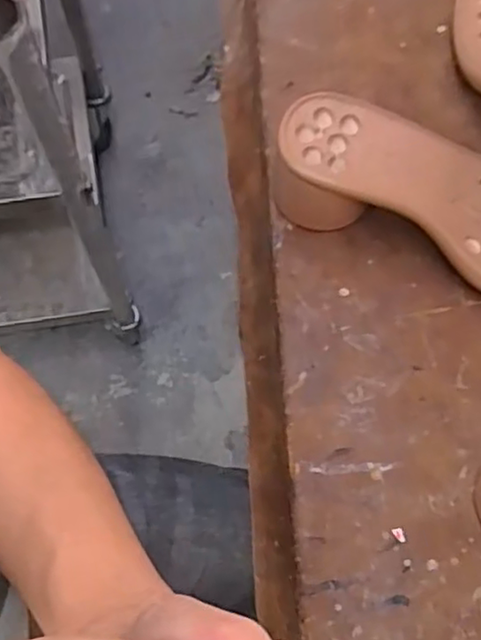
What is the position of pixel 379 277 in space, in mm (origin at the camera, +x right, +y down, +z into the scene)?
(91, -23, 440)

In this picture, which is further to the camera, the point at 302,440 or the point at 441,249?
the point at 441,249

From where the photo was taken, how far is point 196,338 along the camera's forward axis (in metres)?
1.175

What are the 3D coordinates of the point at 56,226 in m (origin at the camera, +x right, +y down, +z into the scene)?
(-0.276, -0.126, 1.048)

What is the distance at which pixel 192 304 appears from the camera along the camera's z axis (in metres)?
1.201

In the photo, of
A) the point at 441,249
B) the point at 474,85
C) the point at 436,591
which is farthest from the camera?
the point at 474,85

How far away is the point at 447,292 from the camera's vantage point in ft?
1.432

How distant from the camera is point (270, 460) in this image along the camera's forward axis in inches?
17.99

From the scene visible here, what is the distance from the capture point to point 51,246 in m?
1.042

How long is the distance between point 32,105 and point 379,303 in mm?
397

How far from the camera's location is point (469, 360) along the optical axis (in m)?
0.417

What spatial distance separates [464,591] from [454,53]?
14.36 inches

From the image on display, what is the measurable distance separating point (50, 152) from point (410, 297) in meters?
0.433

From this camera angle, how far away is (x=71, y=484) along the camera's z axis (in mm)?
297

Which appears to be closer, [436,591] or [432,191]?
[436,591]

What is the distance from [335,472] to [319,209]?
17.5 centimetres

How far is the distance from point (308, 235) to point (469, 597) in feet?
0.823

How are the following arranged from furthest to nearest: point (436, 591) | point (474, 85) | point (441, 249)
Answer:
point (474, 85), point (441, 249), point (436, 591)

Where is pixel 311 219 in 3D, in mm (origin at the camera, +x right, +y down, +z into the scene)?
(47, -59, 456)

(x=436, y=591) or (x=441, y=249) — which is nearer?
(x=436, y=591)

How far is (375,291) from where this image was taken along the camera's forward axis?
43.7cm

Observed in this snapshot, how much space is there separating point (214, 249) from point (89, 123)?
0.979ft

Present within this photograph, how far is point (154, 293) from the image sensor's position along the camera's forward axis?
121.1 centimetres
